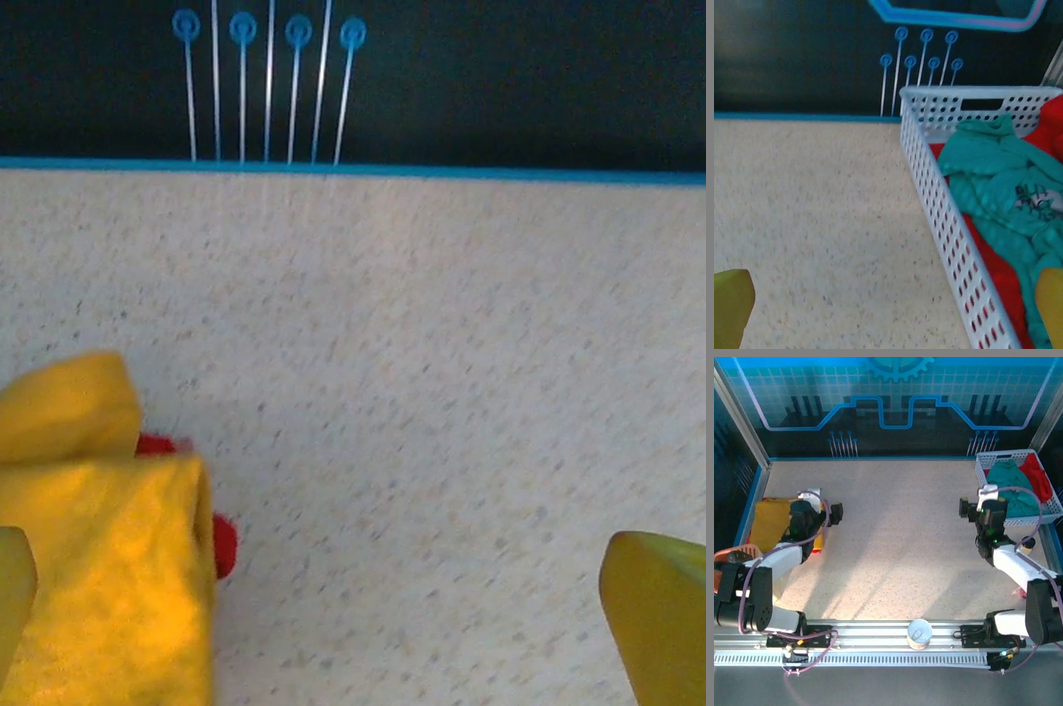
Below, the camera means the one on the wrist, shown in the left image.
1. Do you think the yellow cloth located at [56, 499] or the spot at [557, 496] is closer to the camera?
the yellow cloth located at [56, 499]
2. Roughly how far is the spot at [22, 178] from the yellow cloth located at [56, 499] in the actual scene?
12.2 inches
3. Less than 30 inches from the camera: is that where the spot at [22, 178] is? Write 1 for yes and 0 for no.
1
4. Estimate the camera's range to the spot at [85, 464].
6.2 inches
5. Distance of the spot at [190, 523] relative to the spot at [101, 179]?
12.5 inches
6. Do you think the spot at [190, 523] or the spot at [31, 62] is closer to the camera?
the spot at [190, 523]
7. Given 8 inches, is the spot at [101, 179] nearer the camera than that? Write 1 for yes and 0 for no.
0
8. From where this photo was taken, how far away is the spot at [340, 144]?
17.4 inches
